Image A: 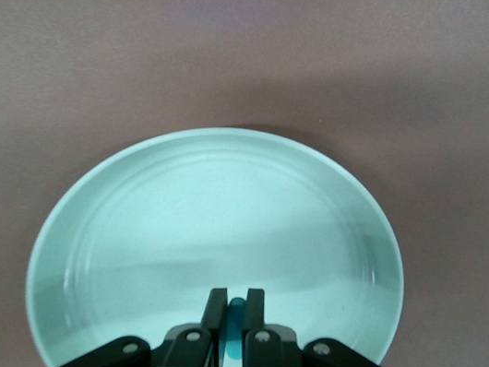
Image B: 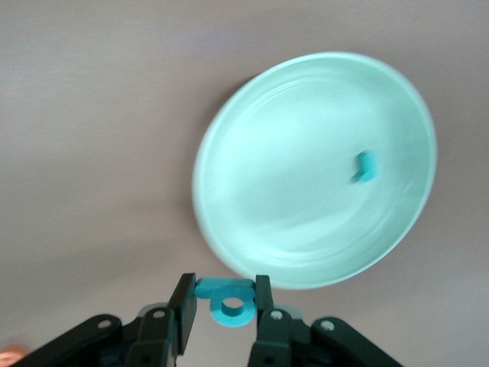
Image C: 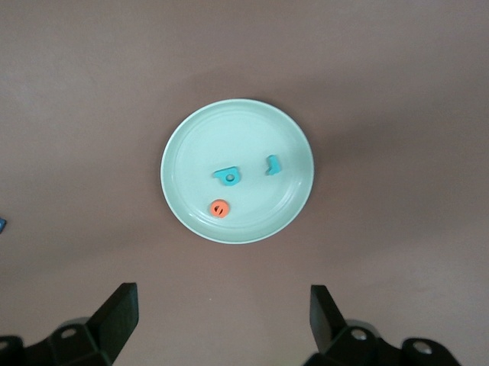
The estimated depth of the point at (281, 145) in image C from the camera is 15.5 in.
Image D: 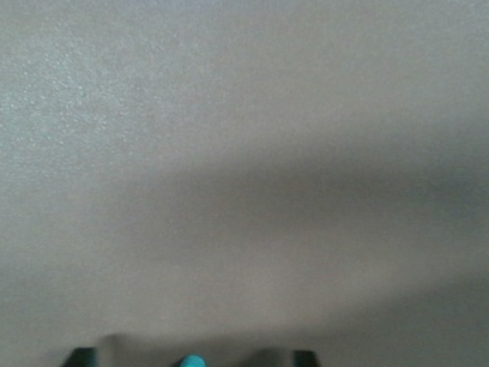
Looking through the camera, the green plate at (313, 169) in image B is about 10.1 in away.
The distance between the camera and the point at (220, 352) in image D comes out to 6.3 in.
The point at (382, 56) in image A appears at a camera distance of 7.1 in.
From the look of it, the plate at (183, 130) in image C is 14.2 in from the camera.
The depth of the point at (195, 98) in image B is 8.9 in.
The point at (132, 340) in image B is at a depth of 4.2 in.
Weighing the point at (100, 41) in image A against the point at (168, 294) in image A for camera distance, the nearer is the point at (100, 41) in image A.
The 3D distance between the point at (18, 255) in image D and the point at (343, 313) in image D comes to 4.5 in.
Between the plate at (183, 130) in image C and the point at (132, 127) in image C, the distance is 2.7 in.
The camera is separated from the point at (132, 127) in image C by 14.8 in.
